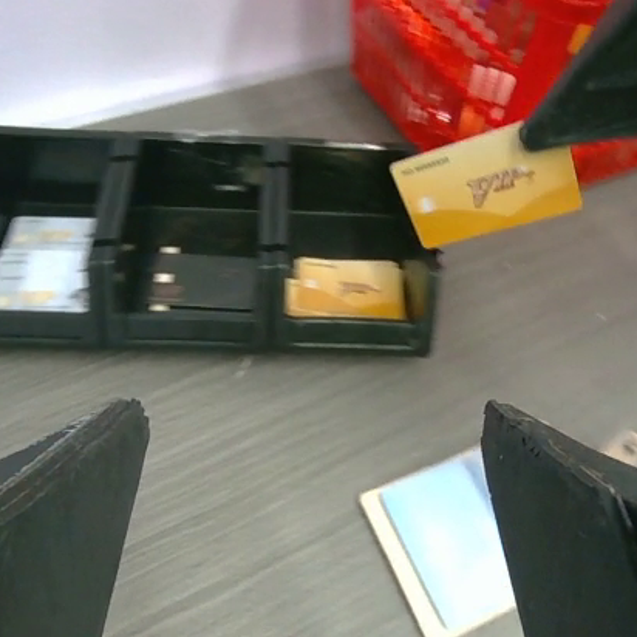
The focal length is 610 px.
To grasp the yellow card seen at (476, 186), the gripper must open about 5 centimetres.
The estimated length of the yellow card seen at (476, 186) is 8 centimetres.
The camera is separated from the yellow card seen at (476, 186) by 30 centimetres.
